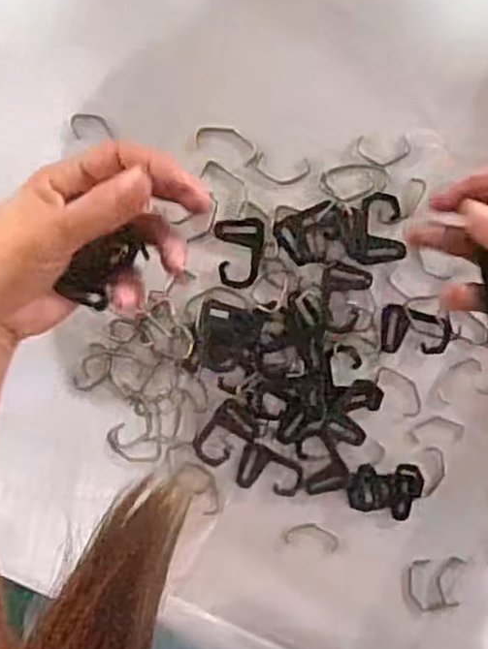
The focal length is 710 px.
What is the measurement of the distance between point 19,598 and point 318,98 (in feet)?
1.02

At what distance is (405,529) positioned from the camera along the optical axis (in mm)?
460

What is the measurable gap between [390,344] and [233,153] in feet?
0.50

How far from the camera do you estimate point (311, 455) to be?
453 millimetres

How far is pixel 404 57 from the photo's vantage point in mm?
416

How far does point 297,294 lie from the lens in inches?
17.20

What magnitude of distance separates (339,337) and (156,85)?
0.615ft

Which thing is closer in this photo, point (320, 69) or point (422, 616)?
point (320, 69)

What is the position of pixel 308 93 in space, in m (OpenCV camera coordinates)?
(0.038, -0.138, 0.422)

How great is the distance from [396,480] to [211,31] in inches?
11.77

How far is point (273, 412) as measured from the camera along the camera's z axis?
44.8 centimetres

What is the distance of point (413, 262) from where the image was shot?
43.2 centimetres

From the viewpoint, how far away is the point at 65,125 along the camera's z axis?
0.43 m

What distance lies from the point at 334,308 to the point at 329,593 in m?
0.19

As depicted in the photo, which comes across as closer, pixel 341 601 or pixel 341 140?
pixel 341 140

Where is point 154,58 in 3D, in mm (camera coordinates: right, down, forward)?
(-53, -158, 424)

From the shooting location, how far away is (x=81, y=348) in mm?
445

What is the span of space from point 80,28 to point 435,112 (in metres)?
0.21

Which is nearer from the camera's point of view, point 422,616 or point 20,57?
point 20,57

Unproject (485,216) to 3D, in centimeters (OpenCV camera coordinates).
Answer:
(11.4, -5.1, 33.2)

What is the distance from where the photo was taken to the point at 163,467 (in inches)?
17.95
